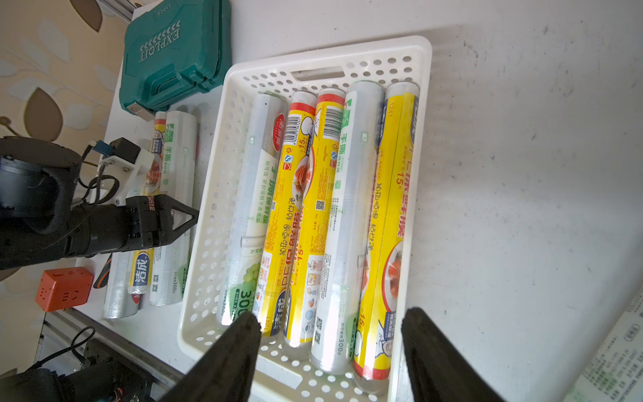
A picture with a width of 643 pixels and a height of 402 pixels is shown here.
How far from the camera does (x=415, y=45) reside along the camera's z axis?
0.689ft

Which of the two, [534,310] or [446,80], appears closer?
[534,310]

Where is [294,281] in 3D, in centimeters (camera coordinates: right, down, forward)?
(-3.5, 9.5, 27.4)

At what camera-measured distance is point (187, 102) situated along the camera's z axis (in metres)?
0.46

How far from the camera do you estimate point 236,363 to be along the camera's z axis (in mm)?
78

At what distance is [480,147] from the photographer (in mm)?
250

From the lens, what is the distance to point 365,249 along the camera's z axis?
0.843 ft

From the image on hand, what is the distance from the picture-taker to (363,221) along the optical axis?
0.830ft

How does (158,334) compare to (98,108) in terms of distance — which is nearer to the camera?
(158,334)

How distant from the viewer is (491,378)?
22.1 centimetres

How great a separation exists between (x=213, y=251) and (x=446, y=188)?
30.7 centimetres

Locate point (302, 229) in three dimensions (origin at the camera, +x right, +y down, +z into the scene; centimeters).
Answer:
(-2.6, 3.7, 28.0)

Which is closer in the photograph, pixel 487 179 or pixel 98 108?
pixel 487 179

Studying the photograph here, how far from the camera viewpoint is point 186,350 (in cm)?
27.0

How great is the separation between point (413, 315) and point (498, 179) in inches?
8.65

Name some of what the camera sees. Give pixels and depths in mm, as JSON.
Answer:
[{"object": "white perforated basket", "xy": [355, 55], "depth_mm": 237}]

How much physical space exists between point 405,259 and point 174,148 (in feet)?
1.38

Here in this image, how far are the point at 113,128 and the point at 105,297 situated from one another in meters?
0.38
